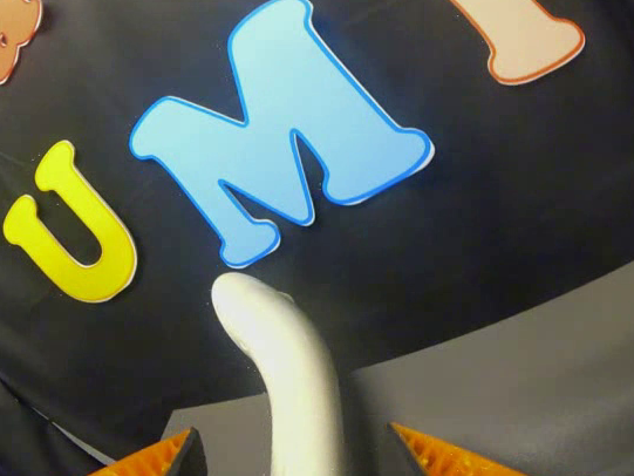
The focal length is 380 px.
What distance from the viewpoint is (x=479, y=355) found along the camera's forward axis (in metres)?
0.193

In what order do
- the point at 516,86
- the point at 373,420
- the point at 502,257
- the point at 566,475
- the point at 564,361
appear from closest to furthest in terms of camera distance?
the point at 566,475, the point at 564,361, the point at 373,420, the point at 516,86, the point at 502,257

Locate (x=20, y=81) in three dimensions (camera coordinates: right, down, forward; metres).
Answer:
(-0.542, -0.360, 0.503)

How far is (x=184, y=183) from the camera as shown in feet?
1.760

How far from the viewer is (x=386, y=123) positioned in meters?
0.442

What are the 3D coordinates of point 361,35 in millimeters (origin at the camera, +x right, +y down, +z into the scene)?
(57, -278, 398)

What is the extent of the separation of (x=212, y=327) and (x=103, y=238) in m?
0.267

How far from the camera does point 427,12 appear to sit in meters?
0.366

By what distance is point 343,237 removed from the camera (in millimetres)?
514

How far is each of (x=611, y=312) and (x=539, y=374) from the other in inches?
2.22

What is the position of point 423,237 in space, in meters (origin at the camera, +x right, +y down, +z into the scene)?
(0.139, -0.003, 0.488)

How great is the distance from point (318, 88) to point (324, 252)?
0.819ft

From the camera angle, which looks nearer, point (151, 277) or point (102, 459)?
point (151, 277)

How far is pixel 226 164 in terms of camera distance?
51.1 cm

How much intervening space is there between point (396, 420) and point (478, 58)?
434 mm

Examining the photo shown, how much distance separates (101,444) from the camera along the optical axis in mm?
735

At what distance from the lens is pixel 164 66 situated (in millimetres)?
464

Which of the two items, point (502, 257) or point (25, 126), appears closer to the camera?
point (502, 257)

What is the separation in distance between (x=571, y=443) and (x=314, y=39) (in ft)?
1.614

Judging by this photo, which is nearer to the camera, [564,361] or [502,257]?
[564,361]

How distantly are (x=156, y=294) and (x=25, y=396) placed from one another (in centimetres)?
63.0

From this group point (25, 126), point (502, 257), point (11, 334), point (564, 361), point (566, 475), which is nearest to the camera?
point (566, 475)

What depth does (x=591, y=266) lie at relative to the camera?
435 mm
